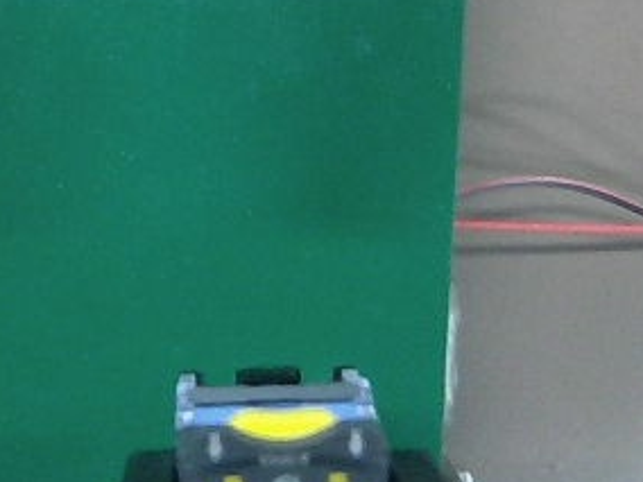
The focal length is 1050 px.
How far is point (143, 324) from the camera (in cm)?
21.8
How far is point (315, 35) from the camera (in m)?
0.210
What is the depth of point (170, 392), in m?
0.221
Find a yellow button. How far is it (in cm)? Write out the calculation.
Position in the image: (275, 426)
Endpoints: (232, 424), (336, 424)
Apparent span = 336 - 232 = 104 px
Real span ≈ 1.5 cm
Distance from the camera = focal length * real span / apparent span = 1050 * 1.5 / 104 = 15.1 cm
